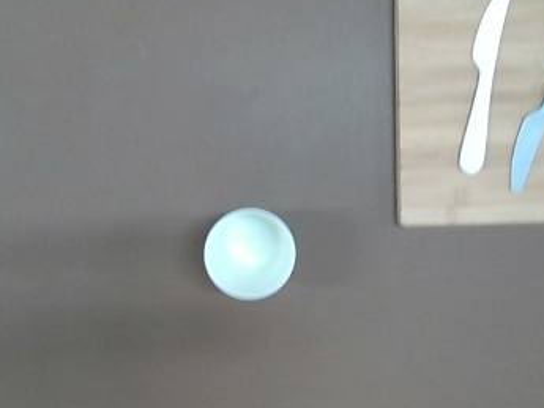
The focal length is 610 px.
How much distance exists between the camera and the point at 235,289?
0.548 meters

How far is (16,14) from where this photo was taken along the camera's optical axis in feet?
1.883

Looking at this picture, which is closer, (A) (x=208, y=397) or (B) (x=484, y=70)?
(B) (x=484, y=70)

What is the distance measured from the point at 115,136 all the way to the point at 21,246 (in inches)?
5.66

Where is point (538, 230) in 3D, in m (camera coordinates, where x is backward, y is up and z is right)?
(-0.593, -0.026, 0.259)

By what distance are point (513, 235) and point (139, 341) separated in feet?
1.252

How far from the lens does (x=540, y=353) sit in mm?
605

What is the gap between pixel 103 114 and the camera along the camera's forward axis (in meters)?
0.583

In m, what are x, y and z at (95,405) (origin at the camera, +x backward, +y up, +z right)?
(-0.608, -0.203, -0.178)

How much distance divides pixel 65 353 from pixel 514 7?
54.4cm

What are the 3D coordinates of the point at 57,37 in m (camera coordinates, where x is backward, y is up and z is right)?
(-0.576, 0.158, -0.203)

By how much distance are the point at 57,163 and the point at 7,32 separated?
13.1 cm

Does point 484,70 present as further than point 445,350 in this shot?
No

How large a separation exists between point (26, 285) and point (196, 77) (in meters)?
0.264

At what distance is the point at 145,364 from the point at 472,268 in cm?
33.6

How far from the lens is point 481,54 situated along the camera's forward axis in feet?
1.855

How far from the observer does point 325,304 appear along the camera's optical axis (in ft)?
1.970

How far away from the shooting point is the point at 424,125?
0.573 metres

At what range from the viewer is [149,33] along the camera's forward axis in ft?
1.890

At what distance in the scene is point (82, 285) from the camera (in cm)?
59.8
